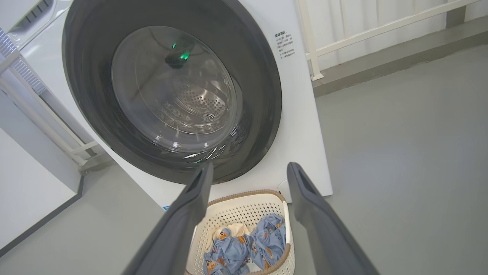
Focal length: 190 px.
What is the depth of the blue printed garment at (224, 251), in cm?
52.0
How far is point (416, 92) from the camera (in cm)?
82.4
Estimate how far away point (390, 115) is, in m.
0.770
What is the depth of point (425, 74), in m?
0.902
